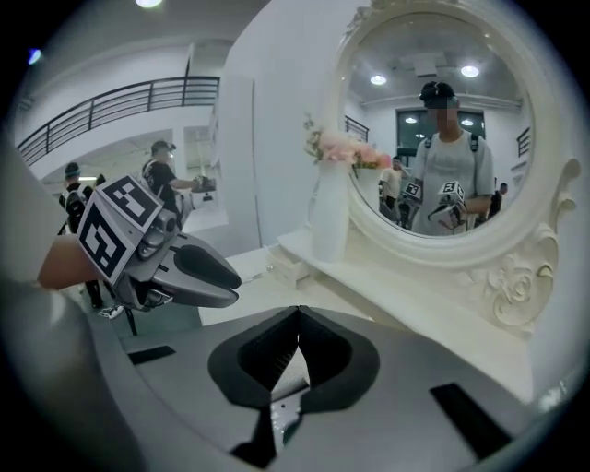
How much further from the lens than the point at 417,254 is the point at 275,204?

569 millimetres

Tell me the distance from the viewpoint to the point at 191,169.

2251 millimetres

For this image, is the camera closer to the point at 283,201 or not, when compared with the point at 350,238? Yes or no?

No

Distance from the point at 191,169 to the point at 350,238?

3310 millimetres

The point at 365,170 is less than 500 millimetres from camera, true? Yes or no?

Yes

